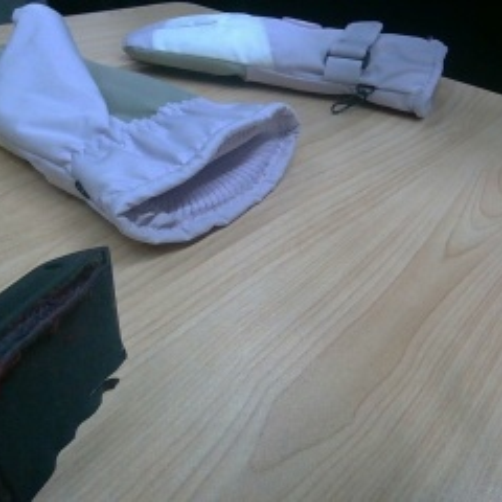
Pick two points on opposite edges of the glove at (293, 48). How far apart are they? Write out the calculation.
Actual size ≈ 21.5 cm
Opposite edges: (162, 22), (439, 77)
Size in pixels = sqrt((439 - 162)^2 + (77 - 22)^2) = 282 px
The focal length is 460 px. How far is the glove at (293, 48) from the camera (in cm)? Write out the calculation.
Depth = focal length * actual size / size in pixels = 460 * 21.5 / 282 = 35.1 cm
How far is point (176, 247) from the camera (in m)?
0.197
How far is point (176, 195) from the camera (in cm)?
20.0
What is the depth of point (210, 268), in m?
0.188
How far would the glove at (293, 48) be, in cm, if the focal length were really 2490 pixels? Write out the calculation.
Depth = focal length * actual size / size in pixels = 2490 * 21.5 / 282 = 189.8 cm
